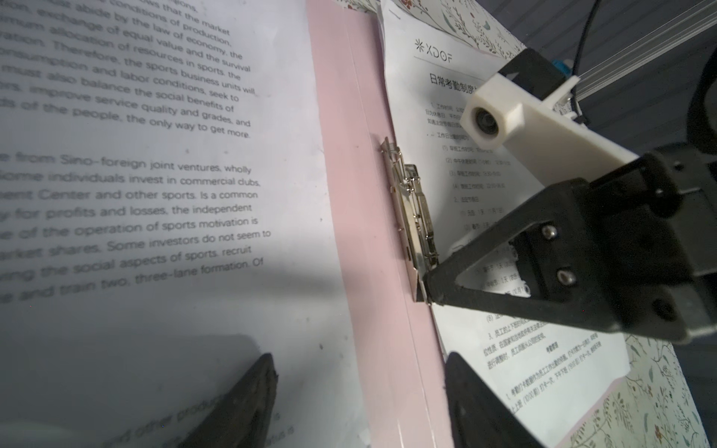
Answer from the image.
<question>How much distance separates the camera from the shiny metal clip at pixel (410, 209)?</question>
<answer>6.1 in</answer>
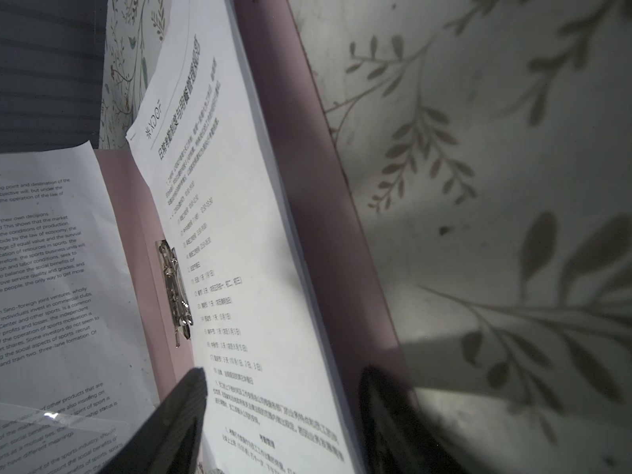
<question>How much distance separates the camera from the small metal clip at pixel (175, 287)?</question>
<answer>9.6 in</answer>
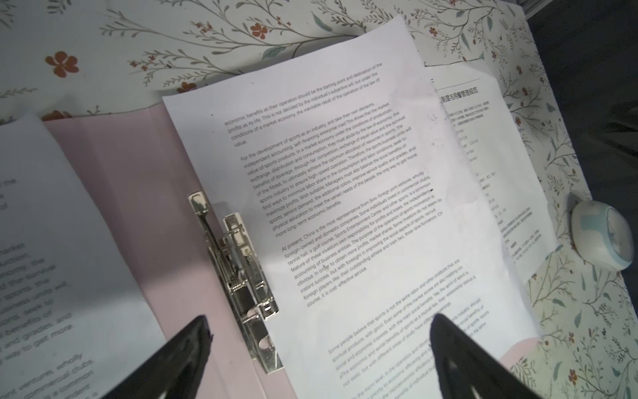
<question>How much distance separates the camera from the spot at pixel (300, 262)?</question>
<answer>7.2 in</answer>
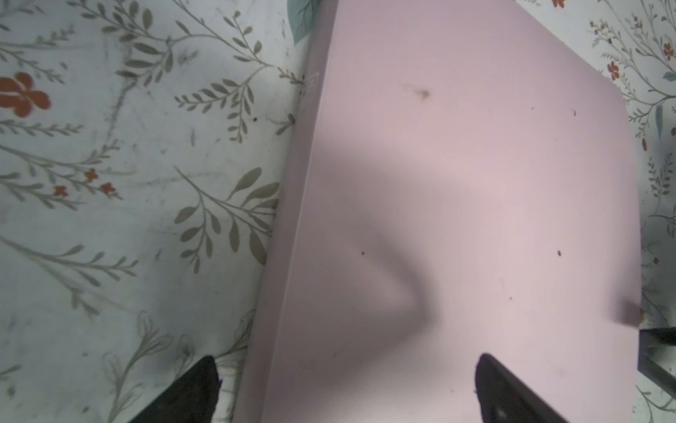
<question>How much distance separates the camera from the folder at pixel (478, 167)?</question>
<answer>4.8 in</answer>
